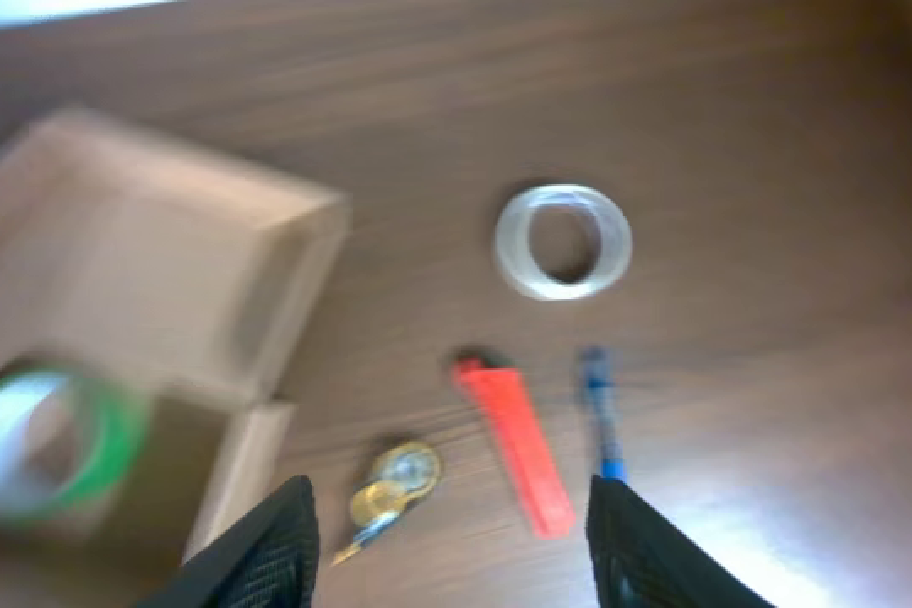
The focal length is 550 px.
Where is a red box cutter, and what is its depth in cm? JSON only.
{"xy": [488, 380], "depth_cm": 41.9}
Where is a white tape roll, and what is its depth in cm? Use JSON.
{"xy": [571, 196], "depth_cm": 45.7}
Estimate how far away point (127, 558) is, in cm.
38.5
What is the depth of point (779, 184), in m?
0.493
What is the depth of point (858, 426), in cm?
45.5
